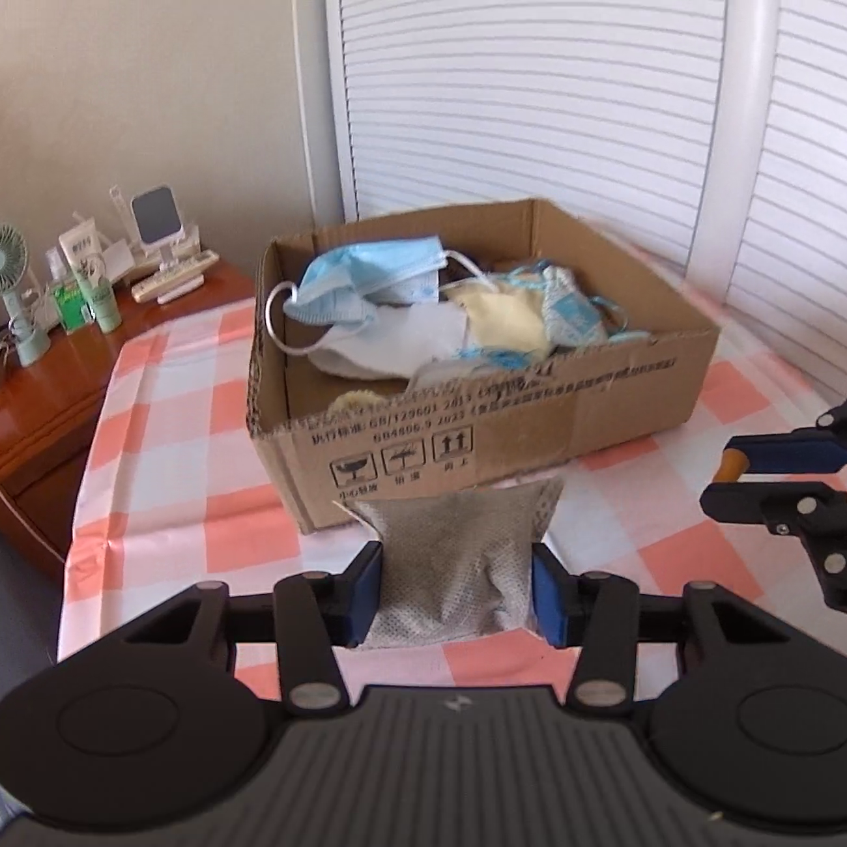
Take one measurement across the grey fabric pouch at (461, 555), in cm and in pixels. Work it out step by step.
Real span ≈ 4.4 cm
Opposite edges: (453, 494), (473, 638)
Span in the image = √((473 - 453)² + (638 - 494)²) = 145 px
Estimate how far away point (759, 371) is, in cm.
33.6
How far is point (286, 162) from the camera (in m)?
0.82
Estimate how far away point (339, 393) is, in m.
0.30
